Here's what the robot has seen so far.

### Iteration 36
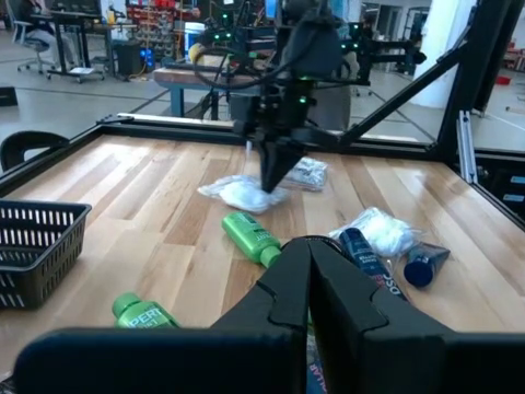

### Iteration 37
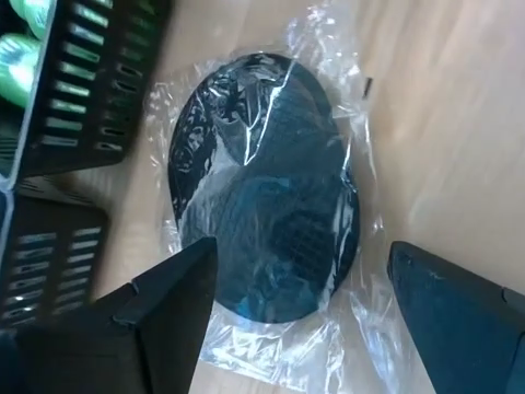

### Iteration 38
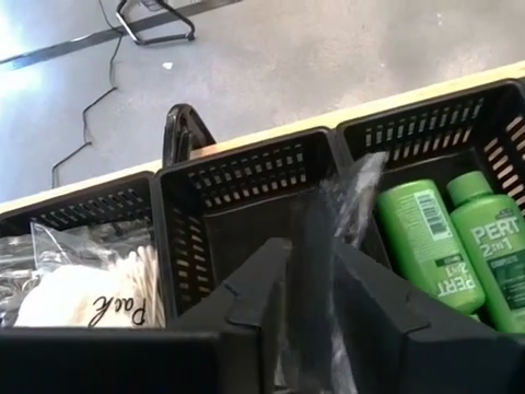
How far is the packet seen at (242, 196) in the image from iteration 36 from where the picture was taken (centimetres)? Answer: 50.1 cm.
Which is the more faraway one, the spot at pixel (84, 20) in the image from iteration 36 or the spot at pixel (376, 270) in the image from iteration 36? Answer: The spot at pixel (84, 20) in the image from iteration 36.
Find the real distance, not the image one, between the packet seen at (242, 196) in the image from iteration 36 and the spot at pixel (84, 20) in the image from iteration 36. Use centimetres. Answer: 450.7 cm.
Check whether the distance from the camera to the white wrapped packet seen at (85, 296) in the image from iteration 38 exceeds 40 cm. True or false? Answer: False.
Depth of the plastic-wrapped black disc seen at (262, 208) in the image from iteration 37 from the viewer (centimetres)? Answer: 11.3 cm.
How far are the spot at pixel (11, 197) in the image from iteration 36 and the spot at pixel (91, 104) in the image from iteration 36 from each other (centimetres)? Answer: 384.7 cm.
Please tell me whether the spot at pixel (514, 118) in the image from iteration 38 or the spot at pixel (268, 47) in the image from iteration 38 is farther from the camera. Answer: The spot at pixel (268, 47) in the image from iteration 38.
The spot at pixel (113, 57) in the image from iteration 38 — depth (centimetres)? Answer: 155.7 cm.
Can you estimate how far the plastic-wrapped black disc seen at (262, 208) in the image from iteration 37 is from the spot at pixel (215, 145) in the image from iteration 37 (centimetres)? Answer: 2.7 cm.
